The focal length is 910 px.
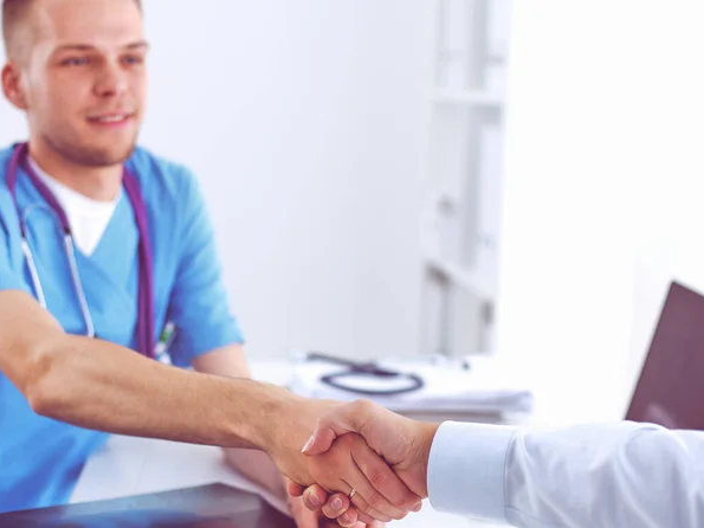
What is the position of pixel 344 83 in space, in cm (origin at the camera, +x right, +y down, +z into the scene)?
(-3, -64, 322)

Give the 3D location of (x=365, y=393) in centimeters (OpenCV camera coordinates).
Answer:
(2, 19, 131)

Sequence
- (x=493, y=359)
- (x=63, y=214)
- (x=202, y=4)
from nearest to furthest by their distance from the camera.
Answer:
(x=63, y=214) → (x=493, y=359) → (x=202, y=4)

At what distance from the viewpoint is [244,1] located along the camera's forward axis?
123 inches

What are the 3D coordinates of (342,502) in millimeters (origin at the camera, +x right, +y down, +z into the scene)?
(-11, 271, 1035)

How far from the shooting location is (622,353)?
1452 mm

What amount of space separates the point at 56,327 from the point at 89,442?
8.6 inches

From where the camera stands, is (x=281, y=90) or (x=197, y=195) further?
(x=281, y=90)

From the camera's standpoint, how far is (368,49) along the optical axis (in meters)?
3.20

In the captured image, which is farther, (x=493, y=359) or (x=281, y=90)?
(x=281, y=90)

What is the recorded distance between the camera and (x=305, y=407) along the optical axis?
110 cm

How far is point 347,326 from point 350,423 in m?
2.32

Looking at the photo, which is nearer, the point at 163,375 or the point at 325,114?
the point at 163,375

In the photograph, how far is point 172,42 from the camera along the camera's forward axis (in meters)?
3.10

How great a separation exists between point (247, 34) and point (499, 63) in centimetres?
120

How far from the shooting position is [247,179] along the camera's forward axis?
3221 millimetres

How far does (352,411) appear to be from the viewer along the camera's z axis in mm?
1067

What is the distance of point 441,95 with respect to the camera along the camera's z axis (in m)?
2.71

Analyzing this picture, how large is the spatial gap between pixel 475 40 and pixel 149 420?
164 centimetres

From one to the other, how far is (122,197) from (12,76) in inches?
9.8

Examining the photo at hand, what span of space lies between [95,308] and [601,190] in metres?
0.81

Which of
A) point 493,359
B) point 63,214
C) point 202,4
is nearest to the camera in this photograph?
point 63,214

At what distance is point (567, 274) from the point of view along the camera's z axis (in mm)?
1606
